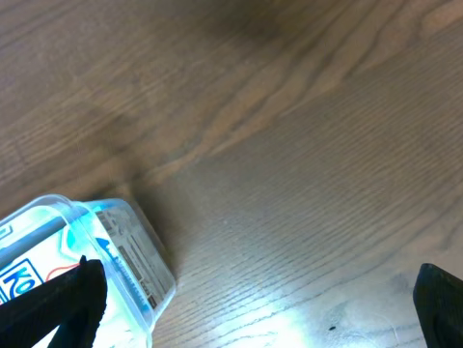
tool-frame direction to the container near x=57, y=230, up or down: down
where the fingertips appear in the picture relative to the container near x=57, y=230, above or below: below
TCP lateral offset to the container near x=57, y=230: left by 0.185 m
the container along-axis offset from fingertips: 0.163 m
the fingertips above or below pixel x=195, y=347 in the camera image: above
